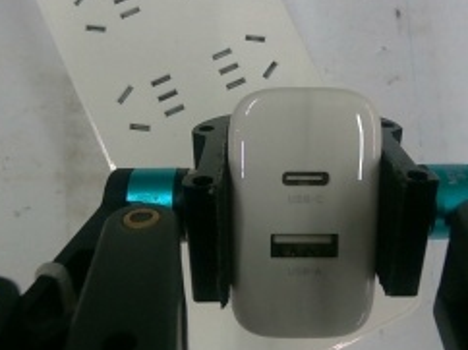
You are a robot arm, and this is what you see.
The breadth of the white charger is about 3.1 centimetres.
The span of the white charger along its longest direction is 5.6 centimetres.
